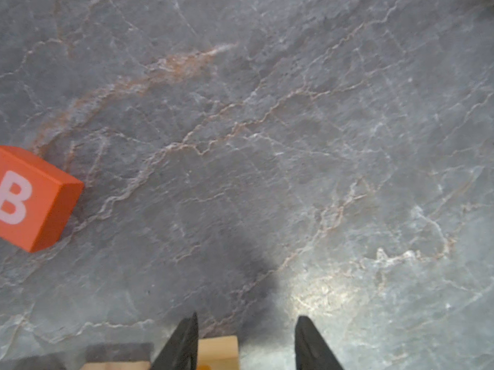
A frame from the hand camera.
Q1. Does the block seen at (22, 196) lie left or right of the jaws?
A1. left

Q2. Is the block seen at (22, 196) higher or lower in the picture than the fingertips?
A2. higher

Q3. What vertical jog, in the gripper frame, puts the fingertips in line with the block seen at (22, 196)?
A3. up: 0.045 metres

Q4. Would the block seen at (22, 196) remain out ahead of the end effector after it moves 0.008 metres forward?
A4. yes

